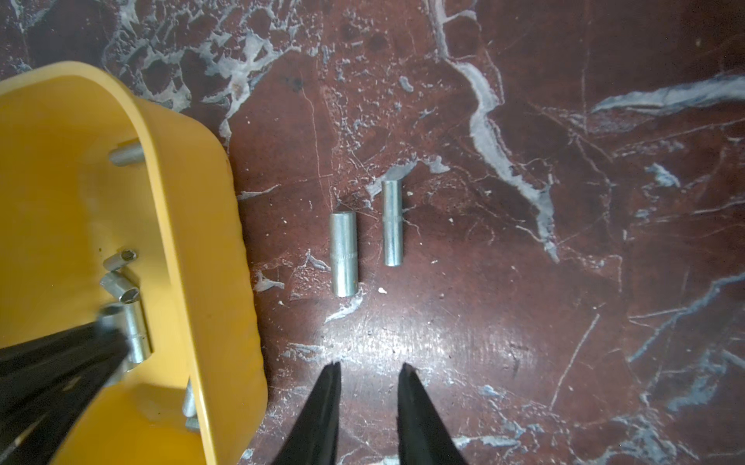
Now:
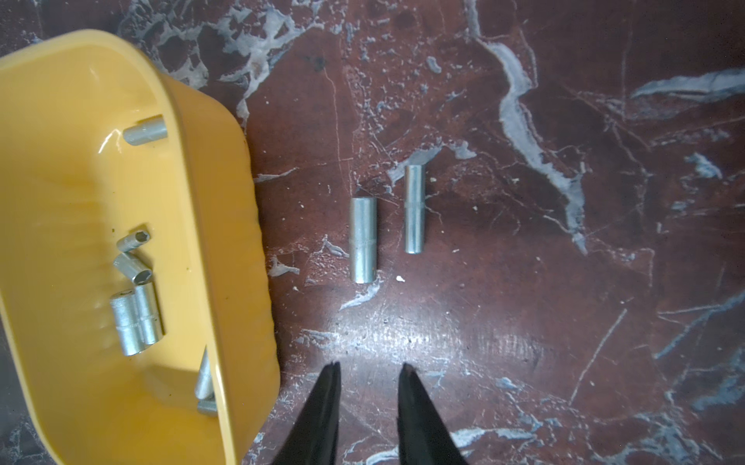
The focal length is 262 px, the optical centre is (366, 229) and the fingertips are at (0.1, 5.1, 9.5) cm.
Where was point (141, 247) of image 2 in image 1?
[127, 266]
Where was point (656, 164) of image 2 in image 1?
[618, 174]
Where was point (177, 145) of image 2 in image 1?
[154, 169]
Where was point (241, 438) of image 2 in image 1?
[226, 454]
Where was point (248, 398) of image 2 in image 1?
[234, 412]
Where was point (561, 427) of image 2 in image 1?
[543, 432]
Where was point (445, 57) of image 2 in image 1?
[416, 76]
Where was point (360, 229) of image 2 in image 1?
[340, 243]
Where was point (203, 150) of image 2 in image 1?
[181, 172]
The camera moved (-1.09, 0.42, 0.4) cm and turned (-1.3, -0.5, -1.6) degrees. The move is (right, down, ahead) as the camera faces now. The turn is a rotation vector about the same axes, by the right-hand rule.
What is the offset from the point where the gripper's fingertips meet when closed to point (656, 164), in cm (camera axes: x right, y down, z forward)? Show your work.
In image 1: (618, 174)
Lens distortion: small
Without the rotation = (618, 174) rotated by (1.3, 0.5, 1.6) degrees = (625, 174)
Parallax in x = 625 − 656 = -31 px
Pixels from centre = 625 − 366 = 259 px
Depth = (focal length × move right − pixels from centre × move ahead) ÷ parallax = (262 × (-1.09) − 259 × 0.4) ÷ (-31) = (-285.58 − 103.6) ÷ (-31) = -389.18 ÷ (-31) = 12.6 cm
Right of the camera ≈ 14.0 cm
Down from the camera ≈ -2.9 cm
Offset = (right, down, depth) − fingertips = (14.0, -2.9, 12.6) − (0.1, 5.1, 9.5) = (13.9, -8.0, 3.1) cm
Between the fingers? no
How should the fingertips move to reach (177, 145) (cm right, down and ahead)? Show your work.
In image 1: (154, 169)
Lens distortion: small
Without the rotation = (154, 169) rotated by (1.3, 0.5, 1.6) degrees = (158, 157)
Parallax in x = 158 − 177 = -19 px
Pixels from centre = 158 − 366 = -208 px
Depth = (focal length × move right − pixels from centre × move ahead) ÷ parallax = (262 × (-1.09) − (-208) × 0.4) ÷ (-19) = (-285.58 − (-83.2)) ÷ (-19) = -202.38 ÷ (-19) = 10.7 cm
Right of the camera ≈ -7.7 cm
Down from the camera ≈ -3.2 cm
Offset = (right, down, depth) − fingertips = (-7.7, -3.2, 10.7) − (0.1, 5.1, 9.5) = (-7.8, -8.3, 1.2) cm
Between the fingers? no
